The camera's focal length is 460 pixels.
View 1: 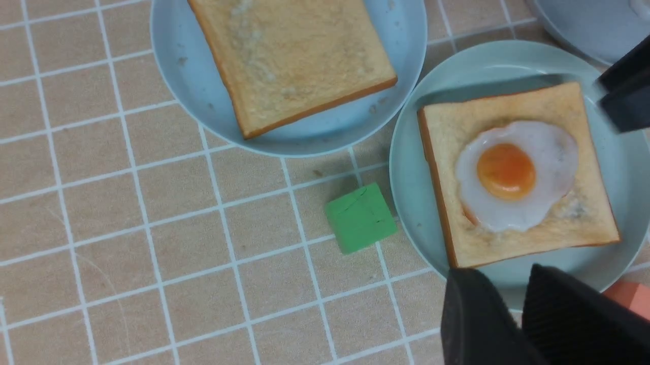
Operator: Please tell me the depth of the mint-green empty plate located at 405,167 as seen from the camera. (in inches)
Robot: 12.7in
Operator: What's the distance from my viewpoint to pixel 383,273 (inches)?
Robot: 12.3in
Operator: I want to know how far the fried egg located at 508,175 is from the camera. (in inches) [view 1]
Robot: 12.0in
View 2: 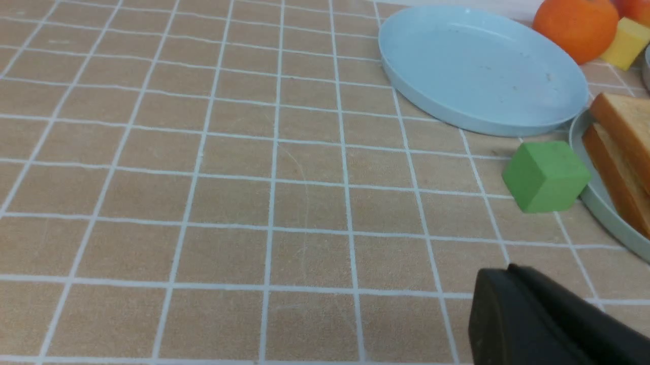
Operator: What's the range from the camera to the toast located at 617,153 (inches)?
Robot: 13.1in
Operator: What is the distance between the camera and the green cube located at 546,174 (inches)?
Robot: 11.3in
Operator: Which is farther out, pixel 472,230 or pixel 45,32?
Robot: pixel 45,32
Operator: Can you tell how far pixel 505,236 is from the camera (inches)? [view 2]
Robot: 11.5in
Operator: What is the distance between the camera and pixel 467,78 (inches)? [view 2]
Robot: 16.1in
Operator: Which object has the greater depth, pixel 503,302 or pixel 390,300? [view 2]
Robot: pixel 390,300
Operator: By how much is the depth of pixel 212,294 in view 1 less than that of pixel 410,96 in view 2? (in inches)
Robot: 2.6in
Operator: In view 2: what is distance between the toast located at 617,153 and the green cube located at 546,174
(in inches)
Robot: 3.5in
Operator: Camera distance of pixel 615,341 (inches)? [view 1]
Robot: 3.4in
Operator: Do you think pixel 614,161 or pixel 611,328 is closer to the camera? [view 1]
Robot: pixel 611,328
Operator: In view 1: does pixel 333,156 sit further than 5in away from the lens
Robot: yes
